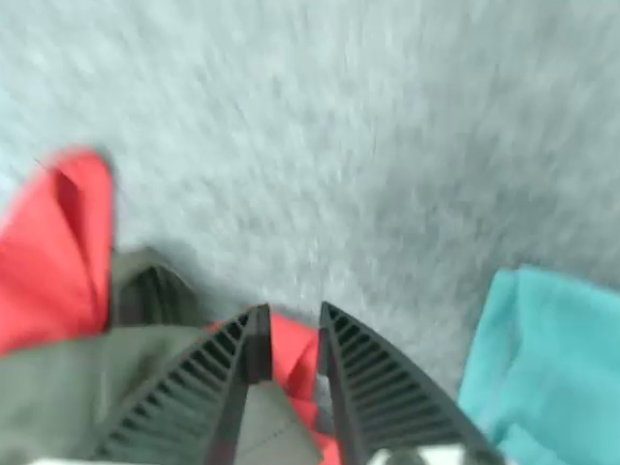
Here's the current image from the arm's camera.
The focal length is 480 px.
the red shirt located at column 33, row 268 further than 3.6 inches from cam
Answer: yep
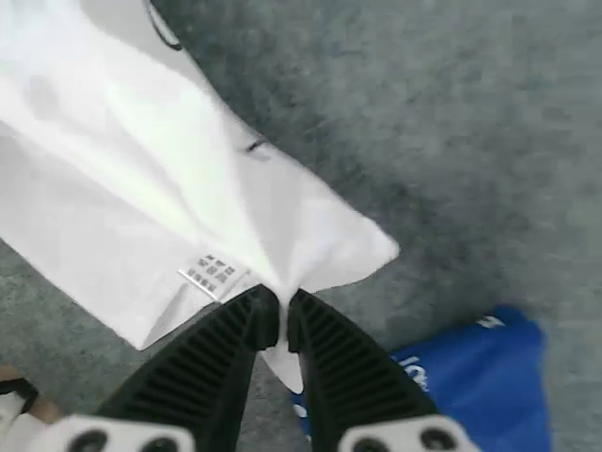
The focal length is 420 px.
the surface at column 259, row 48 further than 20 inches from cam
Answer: nope
